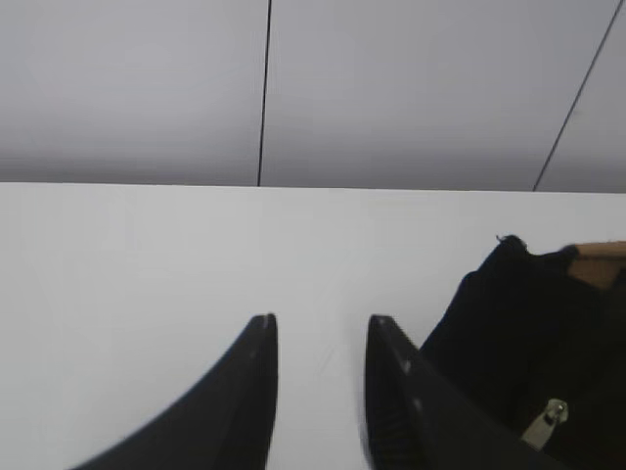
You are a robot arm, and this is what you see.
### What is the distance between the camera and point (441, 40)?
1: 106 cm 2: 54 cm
2

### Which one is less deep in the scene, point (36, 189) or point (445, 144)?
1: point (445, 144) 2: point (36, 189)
2

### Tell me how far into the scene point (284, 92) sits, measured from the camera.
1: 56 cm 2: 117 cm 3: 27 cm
1

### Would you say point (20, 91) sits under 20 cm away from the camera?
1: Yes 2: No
2

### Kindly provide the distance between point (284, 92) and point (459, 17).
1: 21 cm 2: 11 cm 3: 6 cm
1

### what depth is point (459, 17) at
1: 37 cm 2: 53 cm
2

